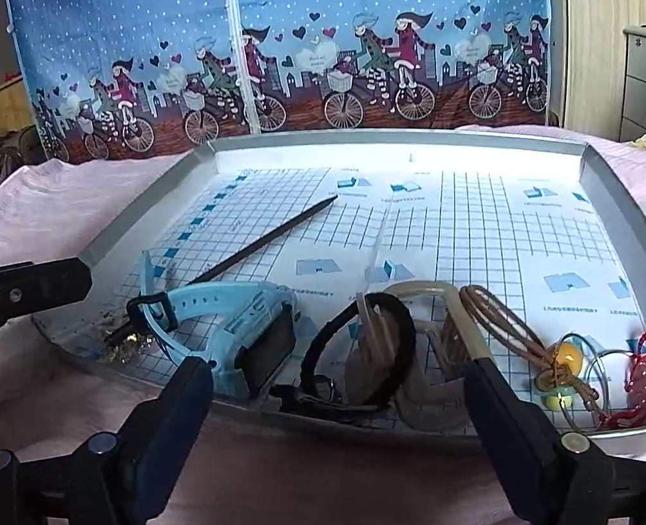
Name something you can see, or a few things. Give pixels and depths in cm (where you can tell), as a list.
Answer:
- beige band (433, 288)
- thin black stick (264, 240): 24.4 cm
- black hair tie (382, 344)
- light blue watch (241, 325): 15.0 cm

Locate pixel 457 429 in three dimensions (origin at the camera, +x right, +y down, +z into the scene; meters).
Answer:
(0.047, 0.059, 0.126)

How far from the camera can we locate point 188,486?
135 millimetres

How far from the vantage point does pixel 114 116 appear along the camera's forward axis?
934 millimetres

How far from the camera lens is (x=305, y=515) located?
12.1 cm

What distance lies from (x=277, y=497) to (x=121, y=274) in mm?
202

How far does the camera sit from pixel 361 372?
0.507 ft

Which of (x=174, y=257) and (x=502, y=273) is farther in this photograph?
(x=174, y=257)

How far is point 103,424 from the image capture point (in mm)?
163

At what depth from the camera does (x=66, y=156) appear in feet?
3.42

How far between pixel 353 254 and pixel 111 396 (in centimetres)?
16.2

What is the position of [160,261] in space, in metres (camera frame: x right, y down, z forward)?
(-0.115, 0.000, 0.265)

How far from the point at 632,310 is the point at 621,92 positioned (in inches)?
42.19

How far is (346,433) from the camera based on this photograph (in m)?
0.13

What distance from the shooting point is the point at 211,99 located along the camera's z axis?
897 mm

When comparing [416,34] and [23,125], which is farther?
[23,125]

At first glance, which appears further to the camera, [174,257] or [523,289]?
[174,257]

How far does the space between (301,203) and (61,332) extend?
0.19m
